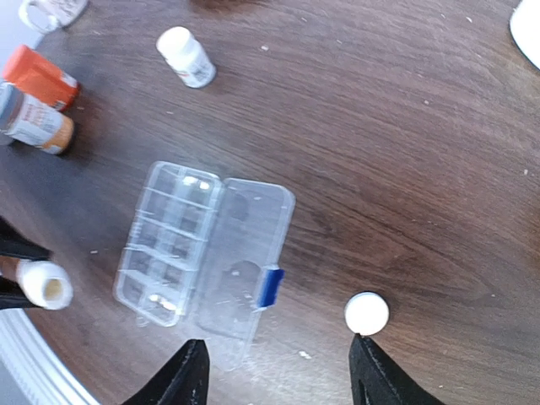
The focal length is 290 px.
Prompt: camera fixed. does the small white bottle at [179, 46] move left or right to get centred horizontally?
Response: Right

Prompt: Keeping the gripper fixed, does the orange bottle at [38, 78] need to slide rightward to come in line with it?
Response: Yep

